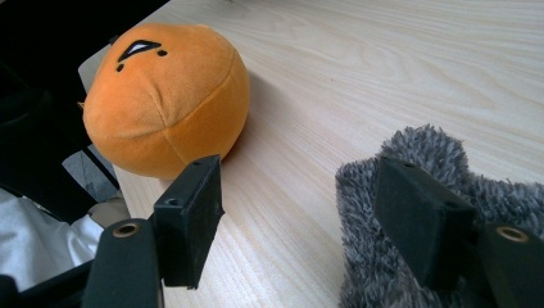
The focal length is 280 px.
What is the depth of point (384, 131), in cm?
19.1
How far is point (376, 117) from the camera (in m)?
0.201
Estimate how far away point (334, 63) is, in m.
0.255
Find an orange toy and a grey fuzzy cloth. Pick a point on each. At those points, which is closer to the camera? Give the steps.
Orange toy: at (167, 107), depth ≈ 16.8 cm
Grey fuzzy cloth: at (380, 285), depth ≈ 10.2 cm
Comparison: 10.2 < 16.8
Answer: grey fuzzy cloth
